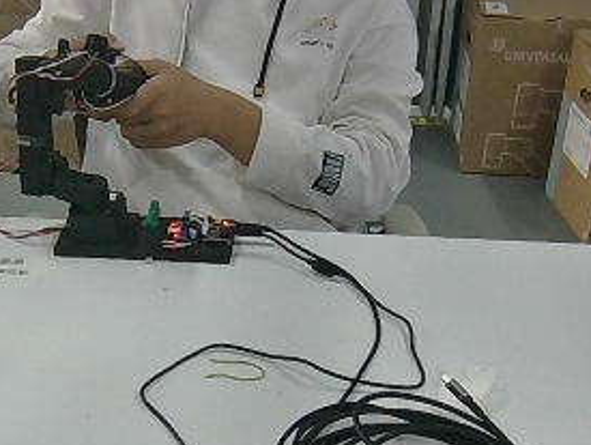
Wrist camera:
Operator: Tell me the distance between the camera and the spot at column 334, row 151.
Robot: Around 1.35 m.
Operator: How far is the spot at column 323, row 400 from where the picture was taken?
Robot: Around 0.88 m.
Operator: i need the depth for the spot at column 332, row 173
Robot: Around 1.35 m.
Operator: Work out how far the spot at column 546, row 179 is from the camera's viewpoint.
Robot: Around 2.96 m.
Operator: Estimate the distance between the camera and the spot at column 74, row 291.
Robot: Around 1.03 m.
